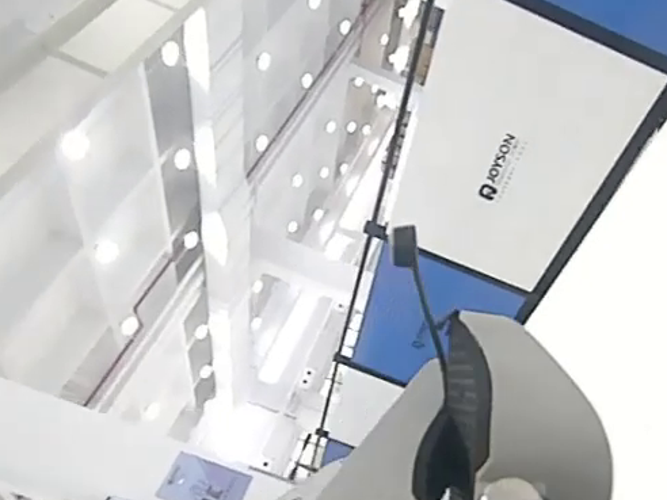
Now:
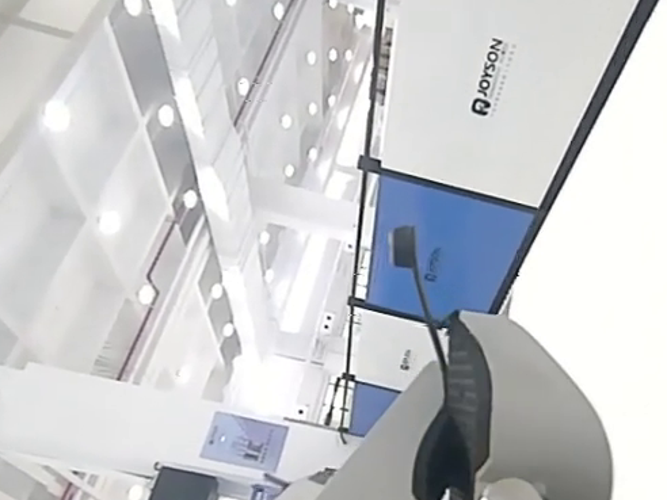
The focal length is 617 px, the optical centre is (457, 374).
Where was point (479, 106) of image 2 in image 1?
[486, 191]
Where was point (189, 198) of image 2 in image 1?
[189, 238]
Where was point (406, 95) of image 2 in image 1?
[416, 172]
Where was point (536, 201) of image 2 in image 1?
[529, 285]
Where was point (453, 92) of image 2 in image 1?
[462, 176]
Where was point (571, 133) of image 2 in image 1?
[568, 229]
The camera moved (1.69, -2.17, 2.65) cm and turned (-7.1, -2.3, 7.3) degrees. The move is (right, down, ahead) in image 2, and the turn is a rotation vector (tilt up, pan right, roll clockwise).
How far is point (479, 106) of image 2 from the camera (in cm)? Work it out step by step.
In image 1: (486, 191)
Lens distortion: small
Without the rotation = (486, 191) rotated by (7.1, 2.3, -7.3) degrees = (483, 100)
Parallax in y = 100 - 106 = -6 px, too small to triangulate
Depth ~ 277.1 cm
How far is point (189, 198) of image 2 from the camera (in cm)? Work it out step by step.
In image 1: (189, 238)
Lens distortion: small
Without the rotation = (189, 238) rotated by (7.1, 2.3, -7.3) degrees = (190, 193)
Parallax in y = 193 - 198 = -5 px, too small to triangulate
Depth ~ 818.0 cm
